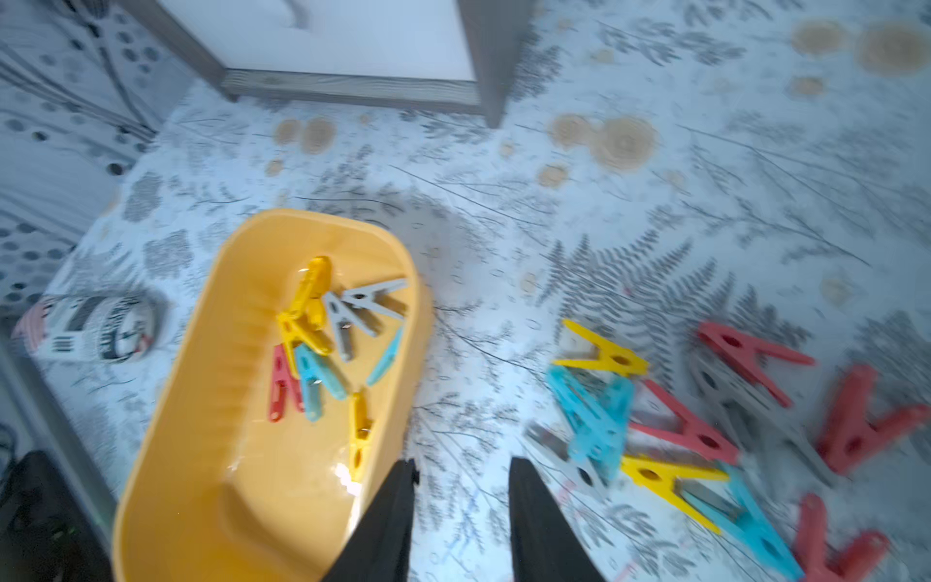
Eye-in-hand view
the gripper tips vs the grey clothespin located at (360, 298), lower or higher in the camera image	lower
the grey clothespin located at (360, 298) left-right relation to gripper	left
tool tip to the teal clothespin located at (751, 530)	18 cm
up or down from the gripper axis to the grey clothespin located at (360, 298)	down
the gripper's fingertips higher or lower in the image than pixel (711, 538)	higher
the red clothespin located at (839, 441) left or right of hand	right
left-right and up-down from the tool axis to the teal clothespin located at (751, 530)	15 cm to the right / 9 cm down
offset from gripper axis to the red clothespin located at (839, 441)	20 cm to the right / 5 cm down
